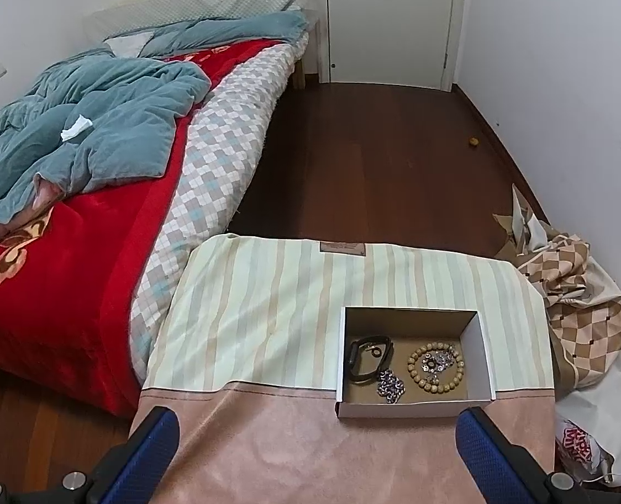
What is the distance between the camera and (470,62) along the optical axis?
1750mm

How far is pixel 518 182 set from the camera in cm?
134.6

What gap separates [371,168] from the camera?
1.457 m

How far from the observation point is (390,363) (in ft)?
1.360

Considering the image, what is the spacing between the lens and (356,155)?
1.531 meters

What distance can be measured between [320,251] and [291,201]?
81.1 cm

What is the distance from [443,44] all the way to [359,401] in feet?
7.639

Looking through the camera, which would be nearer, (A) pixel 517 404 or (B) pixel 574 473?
(A) pixel 517 404

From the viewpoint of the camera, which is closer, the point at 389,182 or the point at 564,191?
the point at 564,191

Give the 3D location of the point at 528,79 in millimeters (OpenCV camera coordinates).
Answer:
(947, -824, 1145)

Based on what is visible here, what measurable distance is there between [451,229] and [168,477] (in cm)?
119.3

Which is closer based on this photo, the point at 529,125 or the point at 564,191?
the point at 564,191

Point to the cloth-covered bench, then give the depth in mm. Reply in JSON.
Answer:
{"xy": [313, 488], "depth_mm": 316}

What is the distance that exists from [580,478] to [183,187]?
118.2 cm

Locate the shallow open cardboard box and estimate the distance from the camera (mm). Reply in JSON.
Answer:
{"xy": [415, 364], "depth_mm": 412}

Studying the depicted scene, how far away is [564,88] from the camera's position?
89.7cm

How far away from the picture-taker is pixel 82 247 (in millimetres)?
515

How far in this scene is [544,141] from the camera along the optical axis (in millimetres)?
1104

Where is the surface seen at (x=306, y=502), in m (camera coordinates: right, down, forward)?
(-0.005, 0.278, 0.305)
